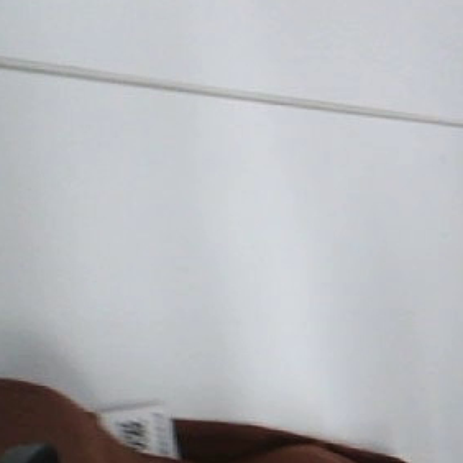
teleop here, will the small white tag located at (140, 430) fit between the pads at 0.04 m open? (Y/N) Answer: Y
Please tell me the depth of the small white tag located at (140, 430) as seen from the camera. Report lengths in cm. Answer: 26.8 cm
